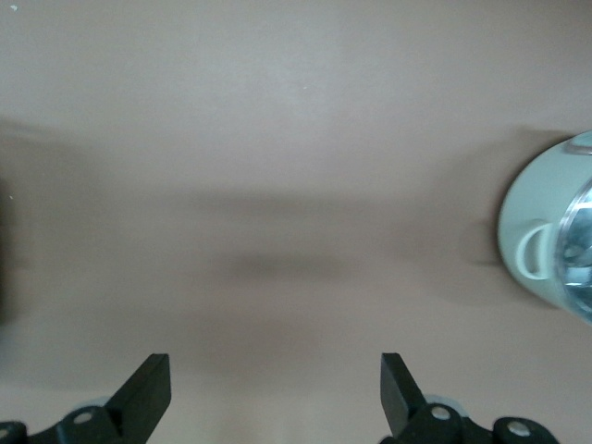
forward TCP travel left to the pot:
26 centimeters
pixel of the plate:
not in this picture
